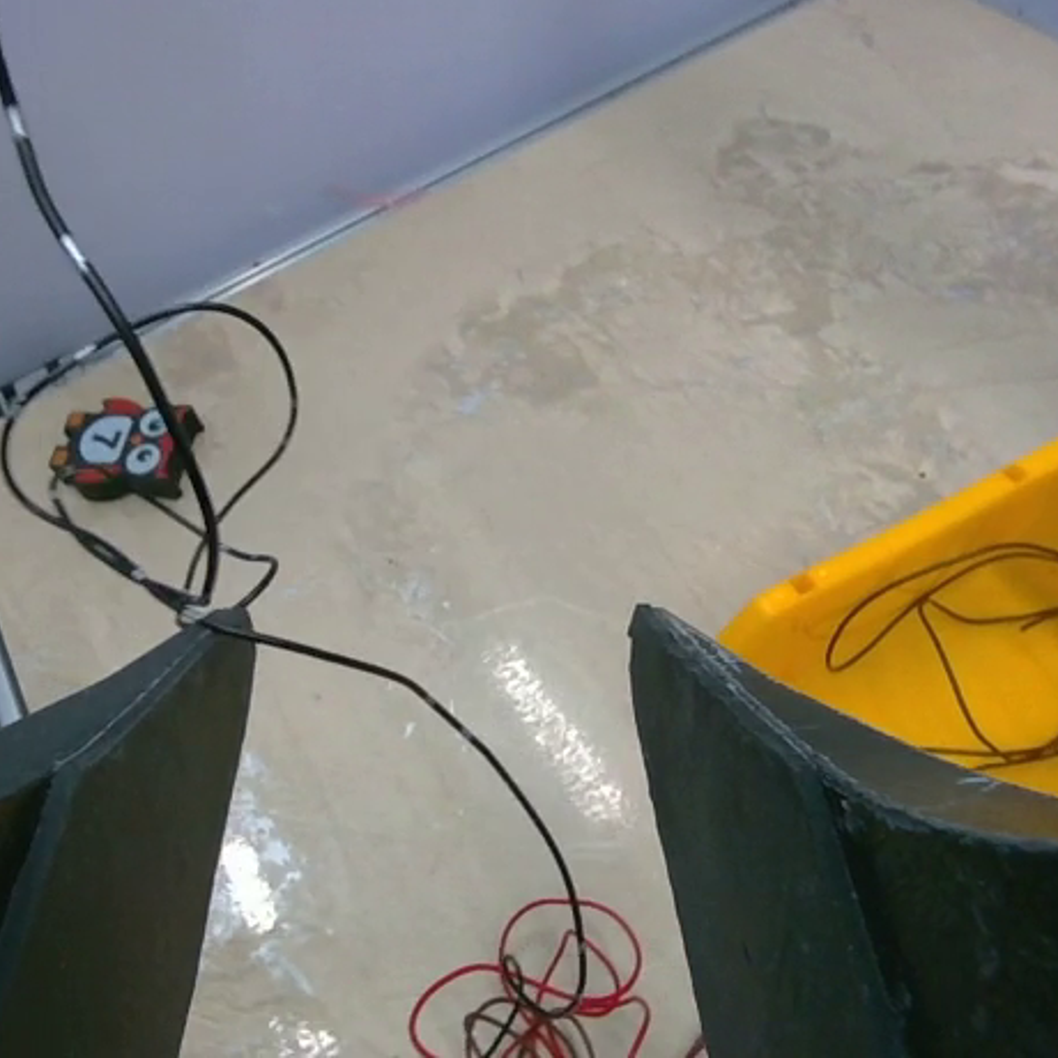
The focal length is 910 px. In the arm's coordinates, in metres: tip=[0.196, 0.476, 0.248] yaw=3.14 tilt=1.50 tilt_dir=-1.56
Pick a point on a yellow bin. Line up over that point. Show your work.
Yellow bin: at (990, 631)
Where the gripper would land: (530, 924)
Gap right in the image ~ 0.192 m
Gap up in the image ~ 0.102 m
Image right, in the arm's axes = (cos(yaw), sin(yaw)) = (cos(3.14), sin(3.14)) = (-1.000, 0.002)
Image up, in the arm's axes = (-sin(yaw), cos(yaw)) = (-0.002, -1.000)
Move = gap right * image right + gap up * image up = 0.192 * (-1.000, 0.002) + 0.102 * (-0.002, -1.000) = (-0.192, -0.102) m
New position = tip + move = (0.196, 0.476) + (-0.192, -0.102) = (0.004, 0.374) m
Distance to move = sqrt((-0.192)**2 + (-0.102)**2) = 0.217 m
Lined up before the move (within 0.02 m)? 0.217 >= 0.02, so no
